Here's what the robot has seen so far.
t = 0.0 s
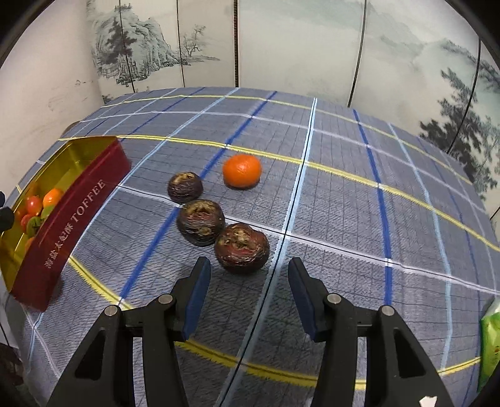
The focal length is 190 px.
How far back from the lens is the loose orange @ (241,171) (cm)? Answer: Looks like 17.7 centimetres.
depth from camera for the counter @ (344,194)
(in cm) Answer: 19.3 centimetres or so.
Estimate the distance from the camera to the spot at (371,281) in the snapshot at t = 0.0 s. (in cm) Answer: Estimated at 13.1 centimetres.
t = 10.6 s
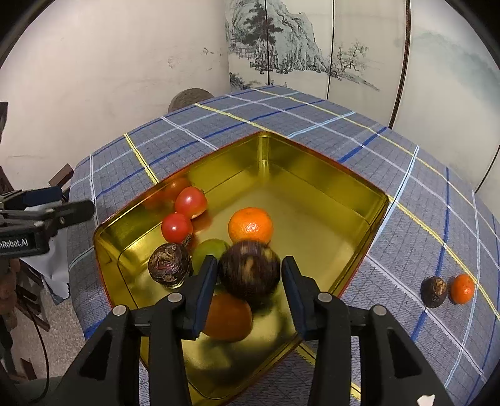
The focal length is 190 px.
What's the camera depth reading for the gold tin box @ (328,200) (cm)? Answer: I'd estimate 21.3 centimetres.
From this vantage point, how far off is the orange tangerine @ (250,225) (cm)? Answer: Estimated at 15.7 centimetres.
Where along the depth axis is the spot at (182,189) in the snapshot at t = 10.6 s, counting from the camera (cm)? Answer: 19.7 centimetres.
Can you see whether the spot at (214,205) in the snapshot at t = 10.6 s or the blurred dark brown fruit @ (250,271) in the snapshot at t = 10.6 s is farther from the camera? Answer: My answer is the spot at (214,205) in the snapshot at t = 10.6 s.
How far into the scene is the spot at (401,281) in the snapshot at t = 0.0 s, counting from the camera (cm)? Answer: Its depth is about 12.6 centimetres.
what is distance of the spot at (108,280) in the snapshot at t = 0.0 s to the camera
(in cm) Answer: 12.8 centimetres, roughly.
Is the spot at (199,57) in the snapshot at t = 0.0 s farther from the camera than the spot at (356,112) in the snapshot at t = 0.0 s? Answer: yes
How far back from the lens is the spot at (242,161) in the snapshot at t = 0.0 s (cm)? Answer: Around 18.0 centimetres.
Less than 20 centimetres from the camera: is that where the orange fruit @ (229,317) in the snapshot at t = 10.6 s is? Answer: yes
